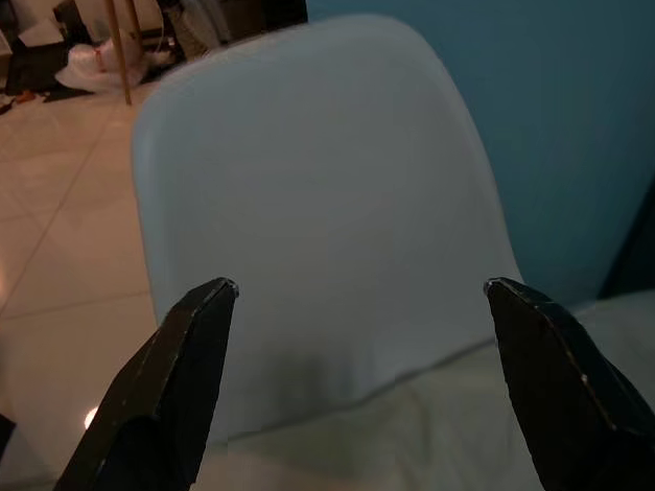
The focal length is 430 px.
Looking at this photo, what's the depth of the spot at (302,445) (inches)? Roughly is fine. Around 14 in.
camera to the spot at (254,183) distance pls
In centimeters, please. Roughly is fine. The camera is 32 cm from the spot at (254,183).
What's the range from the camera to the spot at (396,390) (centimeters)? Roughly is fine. 40 cm from the camera.
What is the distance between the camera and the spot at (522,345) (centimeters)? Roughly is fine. Approximately 9 cm.
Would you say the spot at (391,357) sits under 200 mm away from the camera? No.
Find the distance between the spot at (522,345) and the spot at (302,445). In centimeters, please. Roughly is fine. Just about 32 cm.
